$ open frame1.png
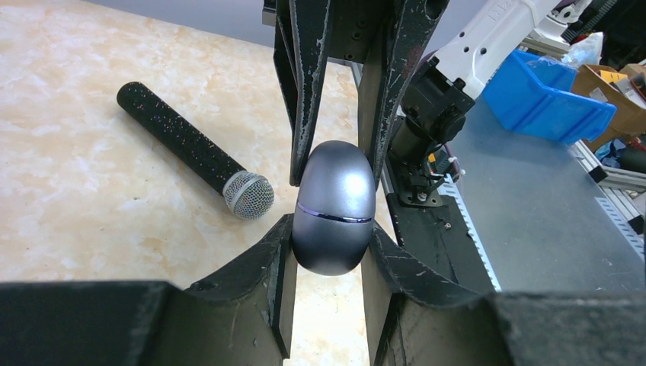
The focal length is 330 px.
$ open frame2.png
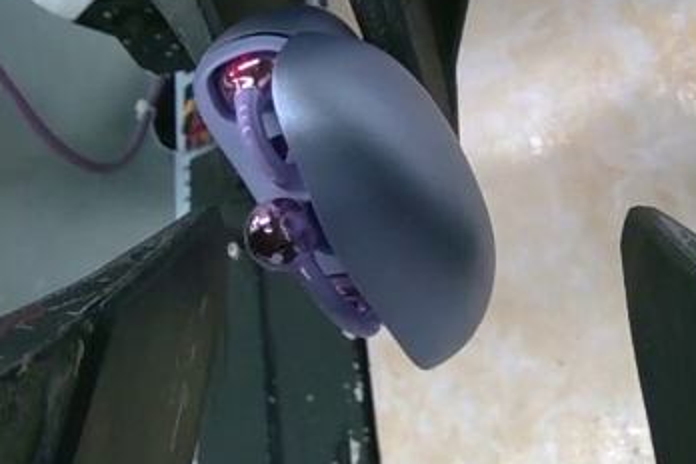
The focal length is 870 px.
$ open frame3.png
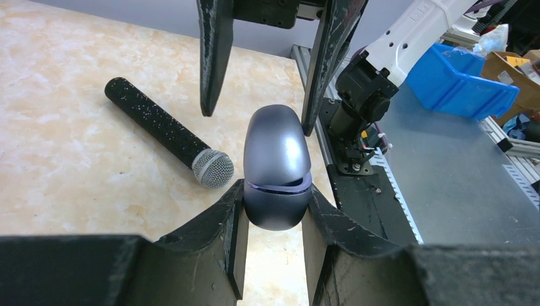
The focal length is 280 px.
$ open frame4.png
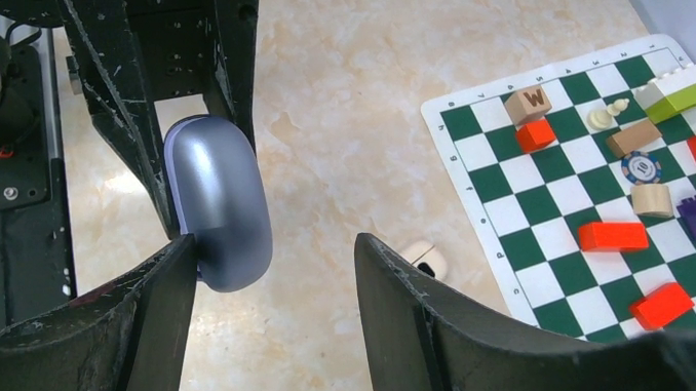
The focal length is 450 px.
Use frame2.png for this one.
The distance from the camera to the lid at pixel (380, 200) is 13 cm.
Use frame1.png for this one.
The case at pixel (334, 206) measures 3 cm across.
